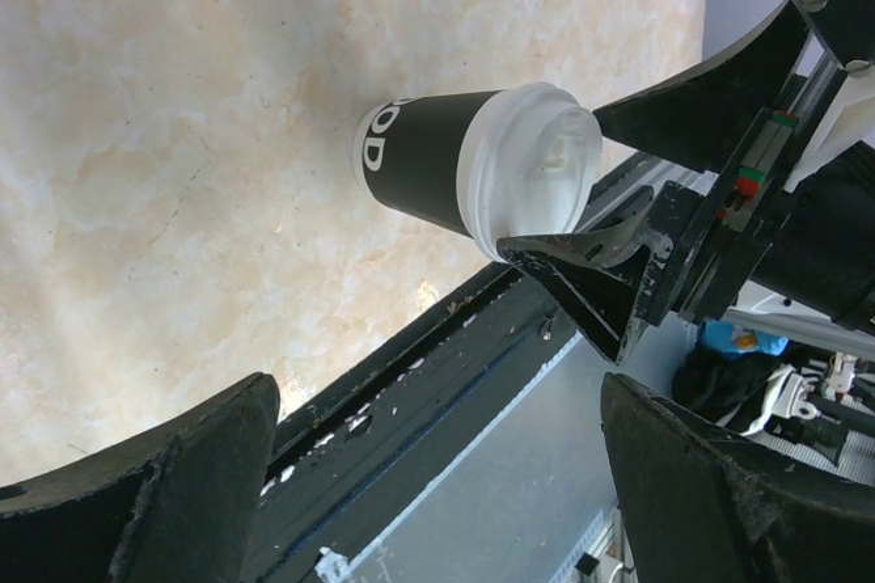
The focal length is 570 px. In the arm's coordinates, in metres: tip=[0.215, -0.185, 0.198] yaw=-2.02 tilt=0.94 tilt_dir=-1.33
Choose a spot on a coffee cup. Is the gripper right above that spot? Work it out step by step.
Coffee cup: pixel (428, 159)
Where the gripper would land: (155, 268)
Gap right in the image ≈ 0.112 m
Gap up in the image ≈ 0.049 m
Image right, in the arm's axes = (cos(yaw), sin(yaw)) = (cos(-2.02), sin(-2.02)) = (-0.434, -0.901)
Image up, in the arm's axes = (-sin(yaw), cos(yaw)) = (0.901, -0.434)
Move = gap right * image right + gap up * image up = 0.112 * (-0.434, -0.901) + 0.049 * (0.901, -0.434) = (-0.004, -0.122) m
Goal = tip + move = (0.215, -0.185) + (-0.004, -0.122) = (0.211, -0.307) m
Length of the move = sqrt((-0.004)^2 + (-0.122)^2) = 0.122 m
Lined up (within 0.02 m)? 0.122 >= 0.02, so no
